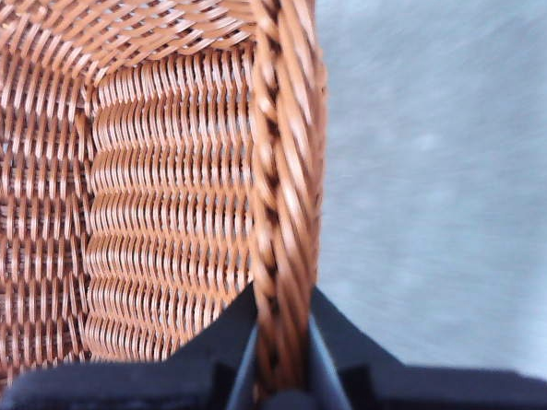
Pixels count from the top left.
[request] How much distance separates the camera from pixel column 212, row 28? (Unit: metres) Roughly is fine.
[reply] 0.18 m
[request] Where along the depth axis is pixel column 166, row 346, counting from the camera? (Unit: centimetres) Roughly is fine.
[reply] 19 cm
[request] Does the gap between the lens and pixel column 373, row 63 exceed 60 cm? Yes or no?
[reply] no
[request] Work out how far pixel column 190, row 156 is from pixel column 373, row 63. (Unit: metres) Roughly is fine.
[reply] 0.16 m
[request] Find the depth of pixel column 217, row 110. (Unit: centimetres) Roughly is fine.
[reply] 19 cm
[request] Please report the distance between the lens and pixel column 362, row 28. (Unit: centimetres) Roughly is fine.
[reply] 29 cm
